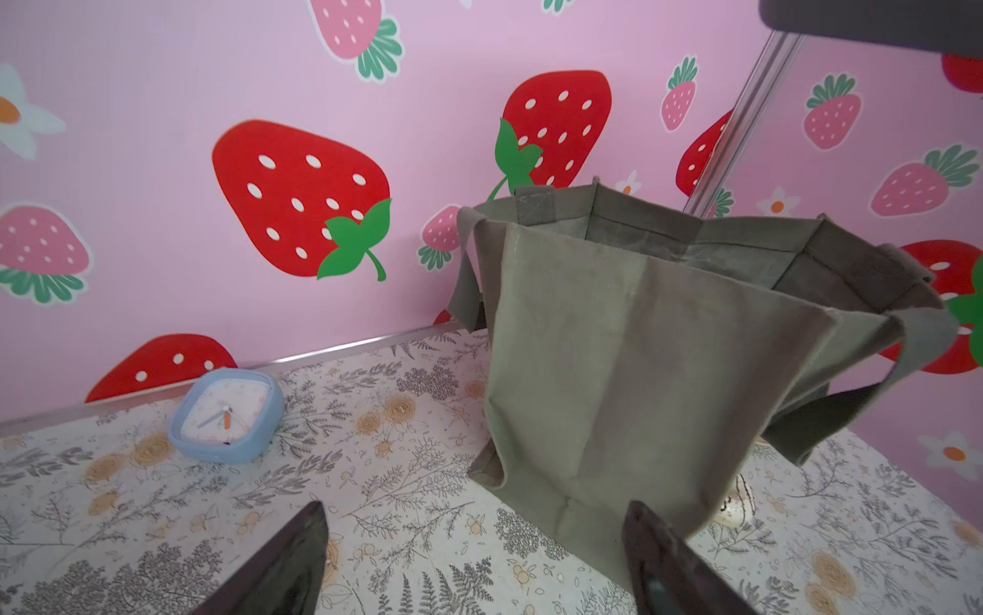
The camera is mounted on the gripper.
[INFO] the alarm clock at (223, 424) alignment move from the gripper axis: 27.4 cm to the left and 17.1 cm down
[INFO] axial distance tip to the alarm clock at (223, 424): 21.9 cm
